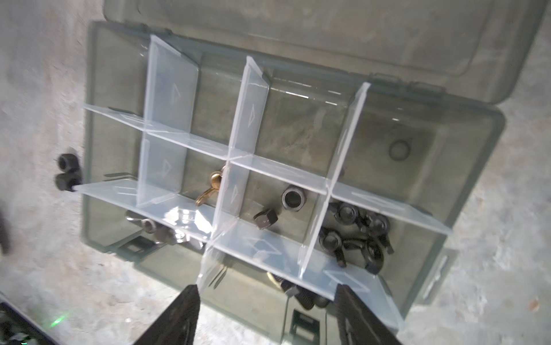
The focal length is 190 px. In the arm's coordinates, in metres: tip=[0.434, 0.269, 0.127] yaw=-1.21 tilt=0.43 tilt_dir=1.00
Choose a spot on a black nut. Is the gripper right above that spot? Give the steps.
Black nut: pixel (265, 218)
Spot straight below the gripper: (291, 226)
Error right in the image ≈ -0.023 m
Error up in the image ≈ 0.010 m
Image right, in the arm's axes = (cos(yaw), sin(yaw)) = (cos(-1.21), sin(-1.21)) = (0.353, -0.936)
Image up, in the arm's axes = (-sin(yaw), cos(yaw)) = (0.936, 0.353)
Move = error right × image right + error up × image up = -0.023 × (0.353, -0.936) + 0.010 × (0.936, 0.353) = (0.001, 0.025) m
Goal = tip + move = (0.434, 0.269) + (0.001, 0.025) = (0.435, 0.294) m
Length of the move = √(0.001² + 0.025²) = 0.025 m
Lined up (within 0.02 m)? 0.025 ≥ 0.02, so no
